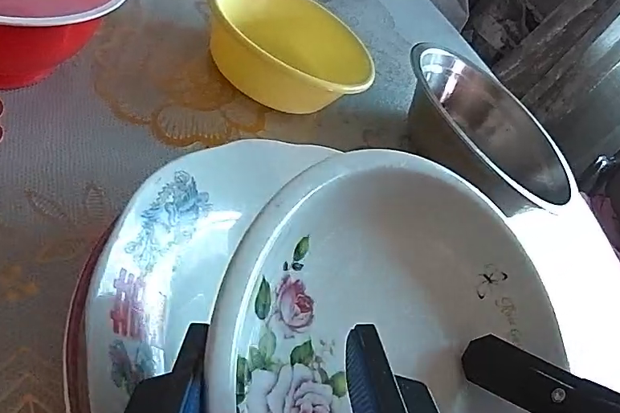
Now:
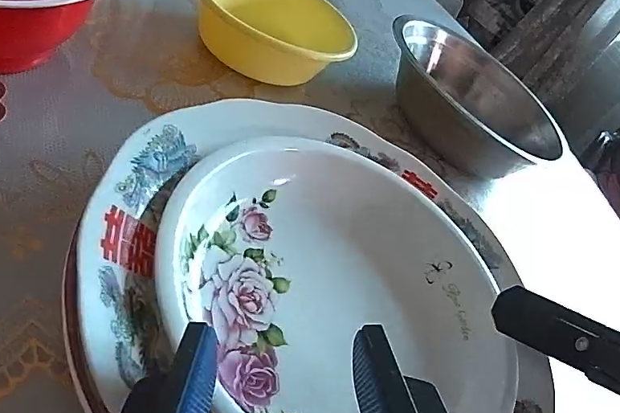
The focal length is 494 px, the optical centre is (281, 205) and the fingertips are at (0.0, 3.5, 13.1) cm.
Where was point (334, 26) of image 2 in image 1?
[351, 53]
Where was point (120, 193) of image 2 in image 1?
[130, 253]
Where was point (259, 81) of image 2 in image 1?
[270, 108]
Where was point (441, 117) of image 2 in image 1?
[452, 153]
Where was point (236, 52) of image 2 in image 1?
[249, 77]
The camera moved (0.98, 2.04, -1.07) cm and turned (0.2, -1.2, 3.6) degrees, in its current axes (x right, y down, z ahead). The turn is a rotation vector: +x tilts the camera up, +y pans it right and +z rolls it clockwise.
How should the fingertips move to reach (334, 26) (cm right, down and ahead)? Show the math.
Match in image 1: (351, 53)
Lens distortion: too large to triangulate
Depth by eye ~ 32.8 cm
Right of the camera ~ 3.7 cm
Down from the camera ~ -12.6 cm
From the fingertips = (right, down, depth) - fingertips = (3.7, -12.6, 32.8) - (0.0, 3.5, 13.1) = (3.7, -16.1, 19.7) cm
If I closed now, would that point be between the fingertips? no
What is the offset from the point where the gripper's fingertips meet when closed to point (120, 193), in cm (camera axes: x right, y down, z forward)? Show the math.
Match in image 1: (130, 253)
Lens distortion: small
Corrected for the turn = (130, 253) rotated by (-0.2, 1.2, -3.6) degrees = (145, 263)
Shift in y = 263 - 193 = 70 px
Pixels from centre = 263 - 205 = 58 px
Depth = (focal length * move down - pixels from centre * move ahead) / shift = (494 * 2.04 - 58 * (-1.07)) / 70 = (1007.76 - (-62.06)) / 70 = 1069.82 / 70 = 15.3 cm
Right of the camera ~ -5.2 cm
Down from the camera ~ -0.4 cm
From the fingertips = (right, down, depth) - fingertips = (-5.2, -0.4, 15.3) - (0.0, 3.5, 13.1) = (-5.2, -3.9, 2.2) cm
If I closed now, would that point be between the fingertips? no
